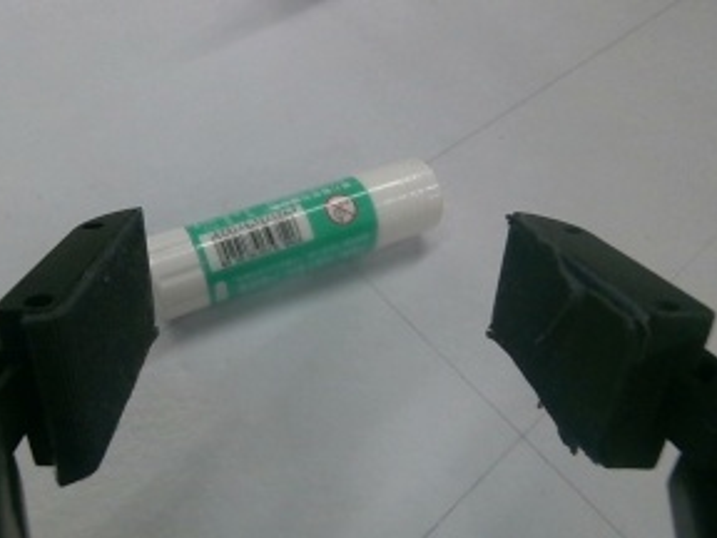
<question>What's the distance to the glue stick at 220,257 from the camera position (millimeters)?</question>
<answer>155</answer>
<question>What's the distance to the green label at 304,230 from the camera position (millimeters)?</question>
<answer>162</answer>
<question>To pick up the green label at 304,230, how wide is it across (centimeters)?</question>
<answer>2.3</answer>
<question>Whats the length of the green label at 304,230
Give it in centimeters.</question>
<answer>5.5</answer>
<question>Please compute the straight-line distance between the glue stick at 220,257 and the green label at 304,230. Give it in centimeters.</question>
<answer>2.7</answer>
